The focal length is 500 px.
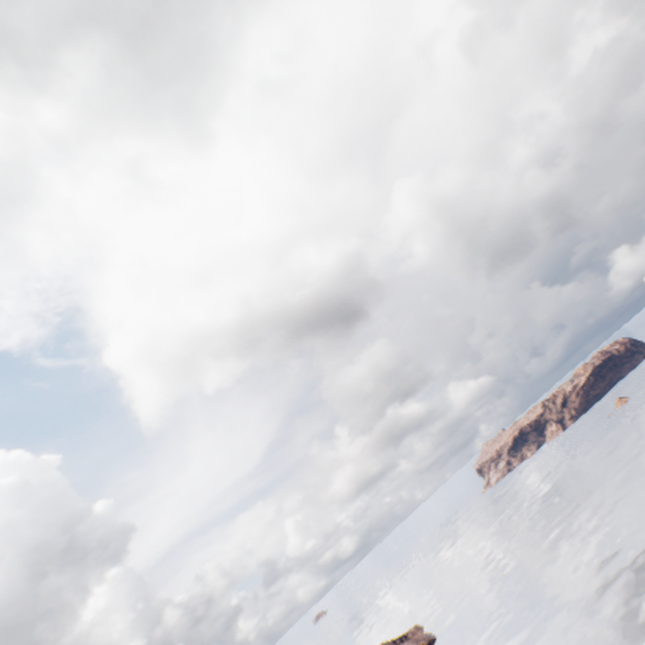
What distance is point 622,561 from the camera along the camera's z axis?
236 feet

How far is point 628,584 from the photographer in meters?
64.8

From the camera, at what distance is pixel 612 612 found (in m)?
61.7

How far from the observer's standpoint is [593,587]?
71.5 meters

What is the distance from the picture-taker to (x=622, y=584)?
6602 centimetres
